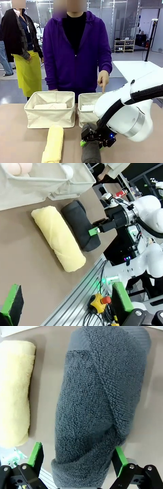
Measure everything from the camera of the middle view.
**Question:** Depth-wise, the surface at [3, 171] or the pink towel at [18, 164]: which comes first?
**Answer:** The surface at [3, 171]

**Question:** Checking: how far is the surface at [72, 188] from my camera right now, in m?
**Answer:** Approx. 0.634 m

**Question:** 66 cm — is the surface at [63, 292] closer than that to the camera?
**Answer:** Yes

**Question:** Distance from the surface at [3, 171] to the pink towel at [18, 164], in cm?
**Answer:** Approx. 18.7 cm

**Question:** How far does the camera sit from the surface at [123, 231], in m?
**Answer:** Approx. 1.958 m

